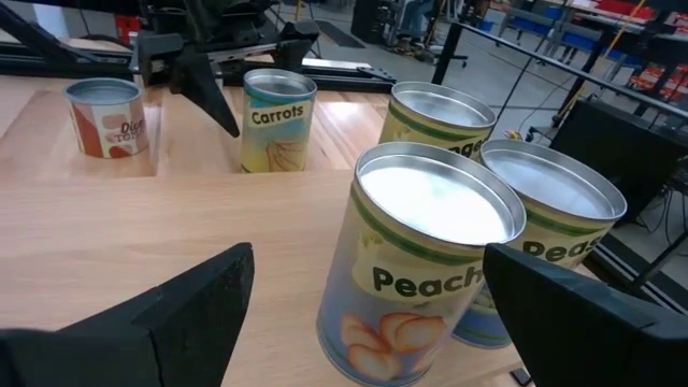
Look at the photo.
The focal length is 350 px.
range to the red-and-white can at column 105, row 102 from gripper tips = 32.2 cm
range to the green dotted can at column 438, row 117 from gripper tips = 13.6 cm
